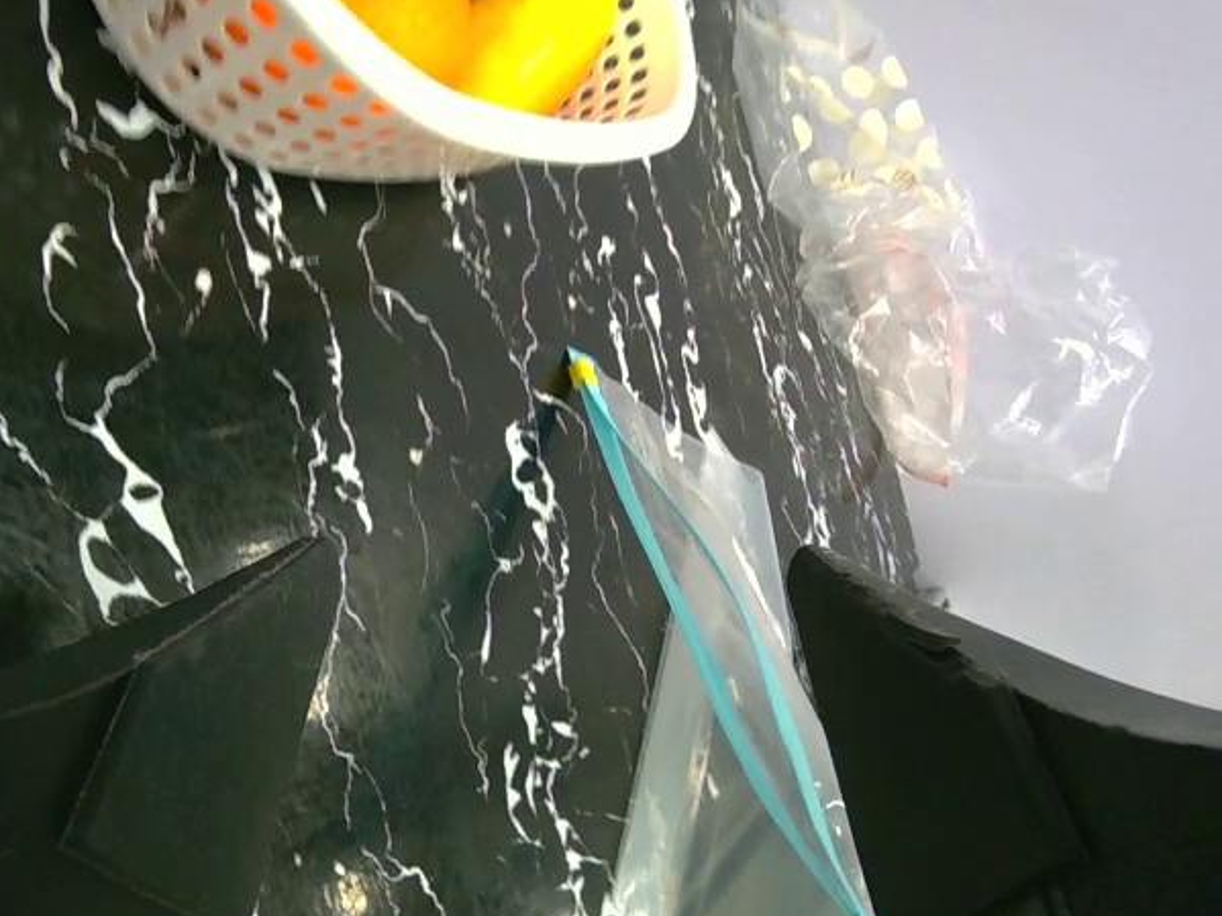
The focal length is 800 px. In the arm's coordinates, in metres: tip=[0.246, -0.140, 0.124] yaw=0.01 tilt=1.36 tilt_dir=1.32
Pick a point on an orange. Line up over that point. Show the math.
Orange: pixel (413, 3)
Where the gripper would land: (226, 621)
Gap right in the image ~ -0.018 m, after correcting for the viewing angle (in raw pixels, the point is right of the landing spot)
Gap up in the image ~ 0.160 m
Image right, in the arm's axes = (cos(yaw), sin(yaw)) = (cos(0.01), sin(0.01)) = (1.000, 0.010)
Image up, in the arm's axes = (-sin(yaw), cos(yaw)) = (-0.010, 1.000)
Move = gap right * image right + gap up * image up = -0.018 * (1.000, 0.010) + 0.160 * (-0.010, 1.000) = (-0.020, 0.160) m
Goal = tip + move = (0.246, -0.140) + (-0.020, 0.160) = (0.226, 0.020) m
Length of the move = sqrt((-0.020)**2 + 0.160**2) = 0.161 m
Already lined up (within 0.02 m)? 0.161 >= 0.02, so no
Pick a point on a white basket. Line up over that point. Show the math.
White basket: pixel (249, 47)
Where the gripper would land: (226, 621)
Gap right in the image ~ -0.053 m, after correcting for the viewing angle (in raw pixels, the point is right of the landing spot)
Gap up in the image ~ 0.125 m
Image right, in the arm's axes = (cos(yaw), sin(yaw)) = (cos(0.01), sin(0.01)) = (1.000, 0.010)
Image up, in the arm's axes = (-sin(yaw), cos(yaw)) = (-0.010, 1.000)
Move = gap right * image right + gap up * image up = -0.053 * (1.000, 0.010) + 0.125 * (-0.010, 1.000) = (-0.054, 0.124) m
Goal = tip + move = (0.246, -0.140) + (-0.054, 0.124) = (0.192, -0.016) m
Length of the move = sqrt((-0.054)**2 + 0.124**2) = 0.135 m
Already lined up (within 0.02 m)? 0.135 >= 0.02, so no
